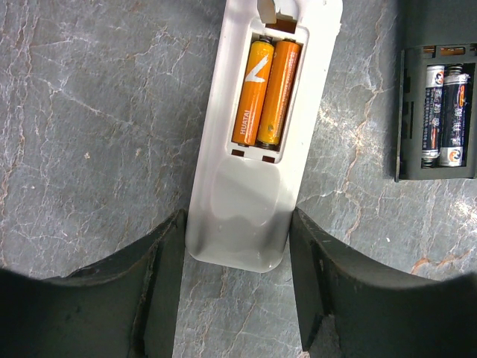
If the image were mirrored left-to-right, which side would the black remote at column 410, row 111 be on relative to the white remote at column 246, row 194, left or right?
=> left
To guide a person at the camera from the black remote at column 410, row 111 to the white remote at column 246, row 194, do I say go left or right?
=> left
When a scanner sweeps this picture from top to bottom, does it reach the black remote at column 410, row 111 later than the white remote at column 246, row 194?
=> no
